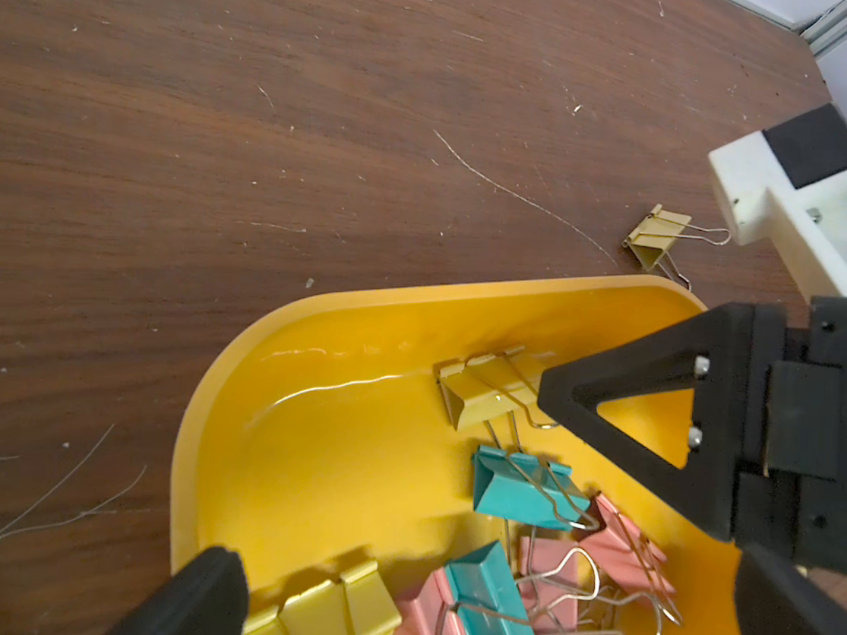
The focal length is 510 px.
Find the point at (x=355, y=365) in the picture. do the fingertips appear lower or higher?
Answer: lower
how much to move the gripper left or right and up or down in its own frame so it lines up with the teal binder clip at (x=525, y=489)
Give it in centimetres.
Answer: 1.9 right, then 9.9 down
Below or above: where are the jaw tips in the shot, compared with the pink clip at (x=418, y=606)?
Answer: above
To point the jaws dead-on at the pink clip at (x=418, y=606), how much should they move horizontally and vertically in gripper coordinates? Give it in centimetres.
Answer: 2.4 left, then 10.4 down
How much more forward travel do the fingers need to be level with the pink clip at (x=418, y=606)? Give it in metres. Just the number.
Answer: 0.054
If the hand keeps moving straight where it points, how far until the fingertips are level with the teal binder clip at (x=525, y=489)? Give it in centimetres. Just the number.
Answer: 9.9
